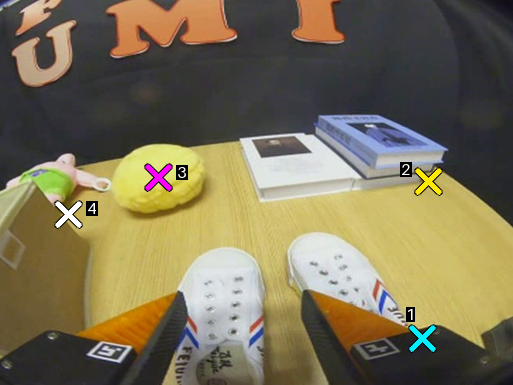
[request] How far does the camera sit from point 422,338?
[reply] 0.072 meters
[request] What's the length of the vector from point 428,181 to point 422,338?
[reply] 0.427 meters
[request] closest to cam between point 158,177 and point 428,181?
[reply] point 158,177
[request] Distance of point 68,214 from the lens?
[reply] 0.335 meters
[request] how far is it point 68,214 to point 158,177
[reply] 0.204 meters
